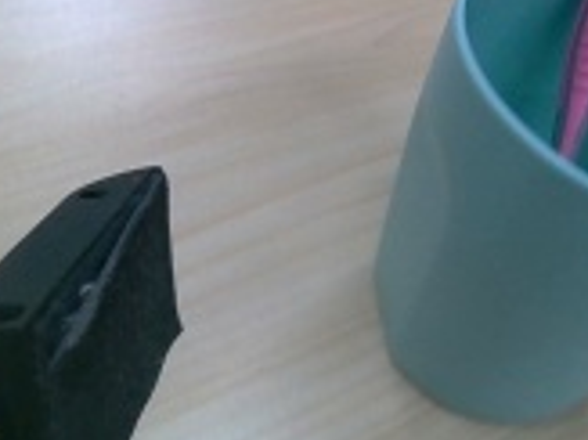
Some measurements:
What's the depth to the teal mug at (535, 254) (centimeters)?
14.7 centimeters
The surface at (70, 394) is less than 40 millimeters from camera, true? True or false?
false
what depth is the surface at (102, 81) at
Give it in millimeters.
264 millimeters
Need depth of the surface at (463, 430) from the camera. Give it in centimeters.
21.0 centimeters
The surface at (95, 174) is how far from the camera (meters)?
0.240 meters
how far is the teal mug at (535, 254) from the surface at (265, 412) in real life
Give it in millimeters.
89 millimeters
